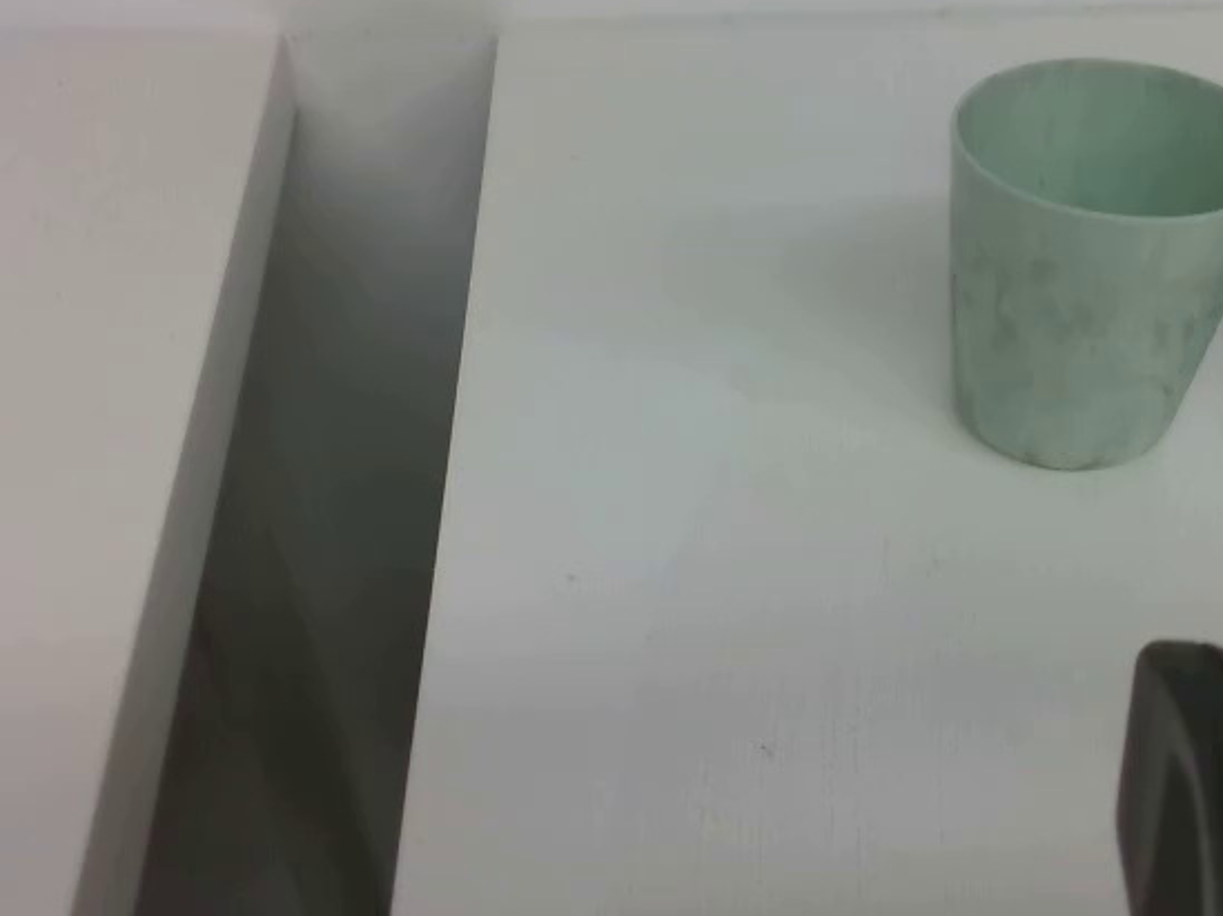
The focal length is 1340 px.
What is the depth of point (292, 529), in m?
0.814
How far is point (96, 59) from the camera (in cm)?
59.4
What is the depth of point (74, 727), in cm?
31.3
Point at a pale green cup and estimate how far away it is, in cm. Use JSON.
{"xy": [1108, 252], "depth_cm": 30.8}
